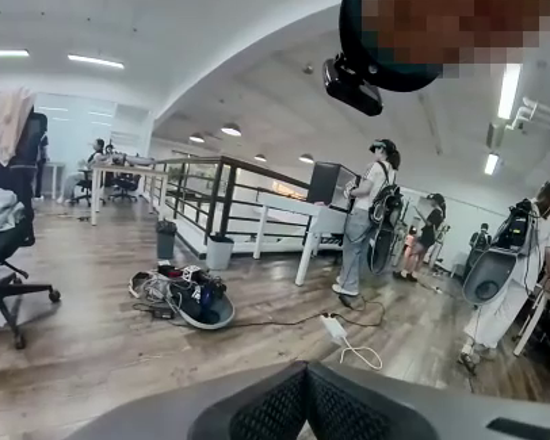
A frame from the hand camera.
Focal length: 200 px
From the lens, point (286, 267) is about 7.3 feet away.
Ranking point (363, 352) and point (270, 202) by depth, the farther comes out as point (270, 202).
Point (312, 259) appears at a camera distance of 9.2 feet.
